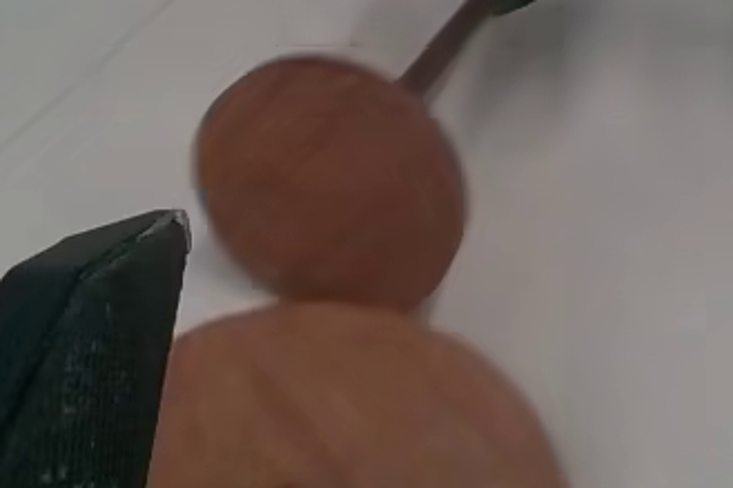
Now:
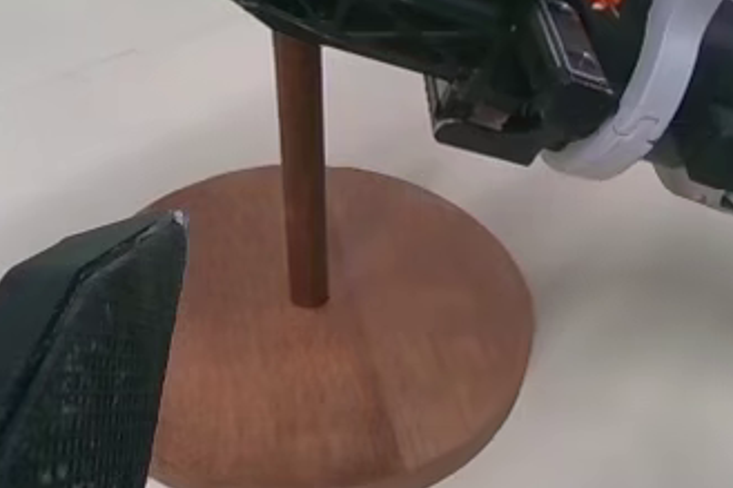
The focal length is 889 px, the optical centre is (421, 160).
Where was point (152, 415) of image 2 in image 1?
on the gripper
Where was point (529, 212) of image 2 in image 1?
[465, 288]
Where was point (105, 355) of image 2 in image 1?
on the gripper
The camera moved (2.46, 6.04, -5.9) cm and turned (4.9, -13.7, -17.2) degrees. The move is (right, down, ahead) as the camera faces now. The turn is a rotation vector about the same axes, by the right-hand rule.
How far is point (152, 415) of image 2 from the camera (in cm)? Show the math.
Match in image 1: it moves with the camera, so can't triangulate
Depth: about 9.0 cm
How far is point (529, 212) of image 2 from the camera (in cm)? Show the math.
Match in image 1: (465, 288)
Lens distortion: small
Without the rotation = (465, 288) rotated by (-4.9, 13.7, 17.2) degrees = (630, 413)
Parallax in y = 413 - 212 = 201 px
Pixels from centre = 413 - 160 = 253 px
Depth = (focal length * move down - pixels from centre * move ahead) / parallax = (889 * 6.04 - 253 * (-5.9)) / 201 = (5369.56 - (-1492.7)) / 201 = 6862.26 / 201 = 34.1 cm
